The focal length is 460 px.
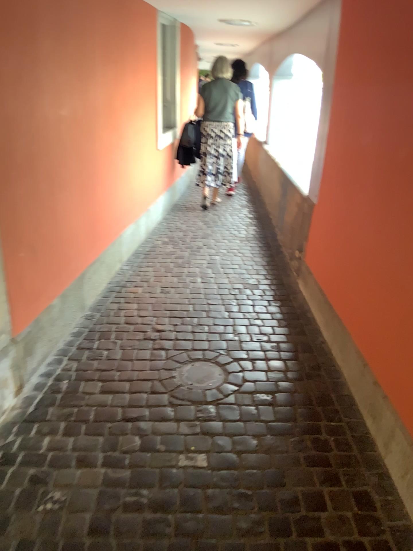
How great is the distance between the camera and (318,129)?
9.91 feet

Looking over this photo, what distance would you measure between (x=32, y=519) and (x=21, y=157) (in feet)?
4.88

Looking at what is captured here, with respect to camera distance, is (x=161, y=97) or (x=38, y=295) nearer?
(x=38, y=295)

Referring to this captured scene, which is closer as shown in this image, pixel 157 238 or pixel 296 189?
pixel 296 189

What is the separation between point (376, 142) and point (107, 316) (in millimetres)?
1864

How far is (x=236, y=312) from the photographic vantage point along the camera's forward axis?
3021 millimetres

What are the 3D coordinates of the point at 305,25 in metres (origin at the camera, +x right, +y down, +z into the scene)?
(0.76, -1.86, 3.47)

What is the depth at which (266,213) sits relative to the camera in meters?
4.94

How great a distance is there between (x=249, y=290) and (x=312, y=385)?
43.9 inches

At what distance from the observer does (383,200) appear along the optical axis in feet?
6.44

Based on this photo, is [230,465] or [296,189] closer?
[230,465]

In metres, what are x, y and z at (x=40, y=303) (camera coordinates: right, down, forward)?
(-0.86, 0.18, 2.38)

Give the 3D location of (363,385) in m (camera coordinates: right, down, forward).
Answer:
(0.71, 0.52, 2.06)

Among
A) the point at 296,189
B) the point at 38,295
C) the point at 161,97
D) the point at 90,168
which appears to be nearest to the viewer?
the point at 38,295

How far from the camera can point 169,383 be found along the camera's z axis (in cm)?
231

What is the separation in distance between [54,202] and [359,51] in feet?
5.75

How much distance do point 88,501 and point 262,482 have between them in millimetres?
658

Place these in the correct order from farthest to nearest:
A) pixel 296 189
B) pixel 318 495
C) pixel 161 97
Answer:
pixel 161 97 > pixel 296 189 > pixel 318 495

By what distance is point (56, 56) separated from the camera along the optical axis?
2.34 metres

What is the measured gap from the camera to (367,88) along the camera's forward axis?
213 cm

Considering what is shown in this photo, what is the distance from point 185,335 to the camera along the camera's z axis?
2732 millimetres

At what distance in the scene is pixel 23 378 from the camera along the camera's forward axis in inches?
88.0

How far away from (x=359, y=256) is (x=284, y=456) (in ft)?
3.24
